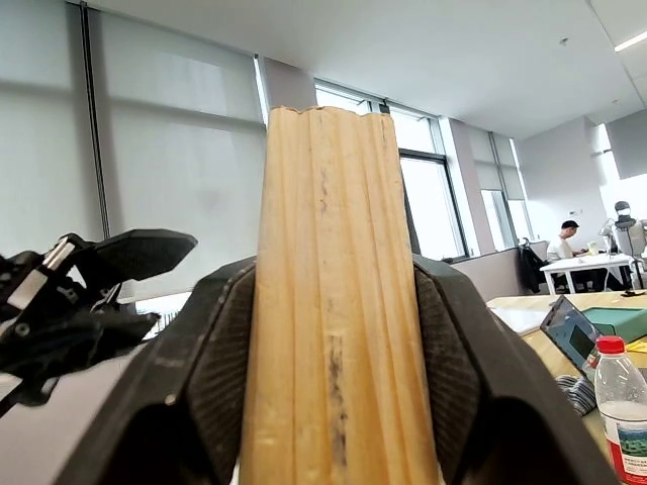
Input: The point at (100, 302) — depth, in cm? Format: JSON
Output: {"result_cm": 18.7}
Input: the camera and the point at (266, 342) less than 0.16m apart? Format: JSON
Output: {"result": true}
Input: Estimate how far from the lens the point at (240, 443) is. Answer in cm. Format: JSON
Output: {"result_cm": 6.6}
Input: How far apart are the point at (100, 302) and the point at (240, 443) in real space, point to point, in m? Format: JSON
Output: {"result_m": 0.172}
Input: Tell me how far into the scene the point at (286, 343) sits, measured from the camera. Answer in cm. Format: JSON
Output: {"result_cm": 7.0}
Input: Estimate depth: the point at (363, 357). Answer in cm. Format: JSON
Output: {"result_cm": 6.9}
